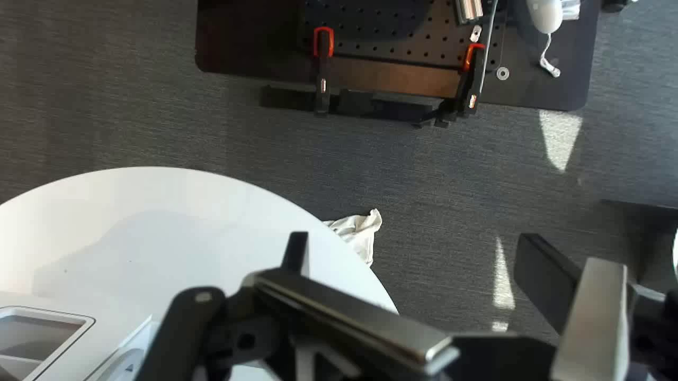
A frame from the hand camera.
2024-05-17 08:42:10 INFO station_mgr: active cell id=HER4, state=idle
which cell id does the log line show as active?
HER4
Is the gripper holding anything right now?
No, there's nothing between the gripper's jaws.
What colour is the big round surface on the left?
It's white.
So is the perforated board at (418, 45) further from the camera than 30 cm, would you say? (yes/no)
yes
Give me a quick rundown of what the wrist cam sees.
The view is down over a dark grey floor, with a large round white surface at lower left and a crumpled pale cloth by its edge. At the top there's a dark platform with a perforated panel and a couple of red-orange parts. The dark gripper parts fill the bottom of the frame, and a few patches of light fall on the floor at right.
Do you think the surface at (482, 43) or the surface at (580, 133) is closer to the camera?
the surface at (482, 43)
